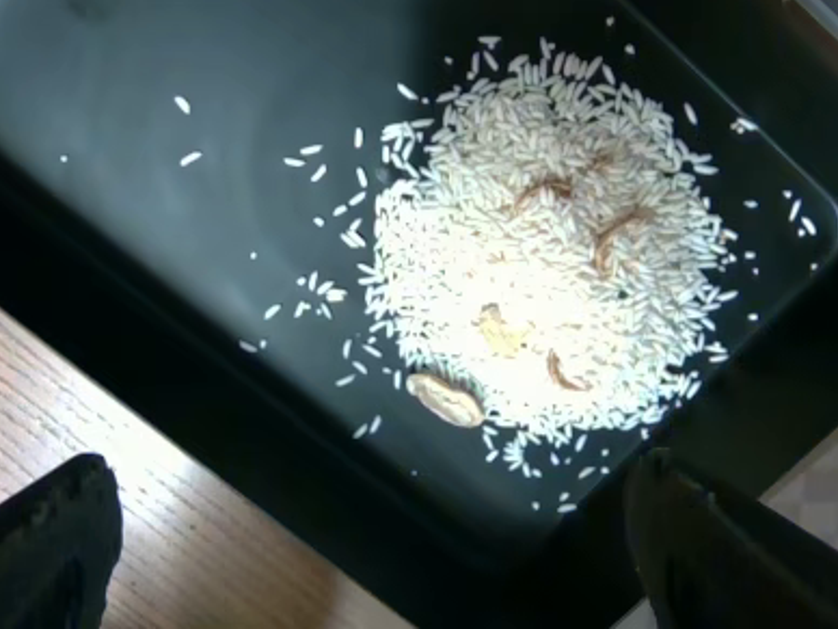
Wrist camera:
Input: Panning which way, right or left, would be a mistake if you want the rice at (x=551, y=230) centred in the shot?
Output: left
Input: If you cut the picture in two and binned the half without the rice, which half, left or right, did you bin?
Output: left
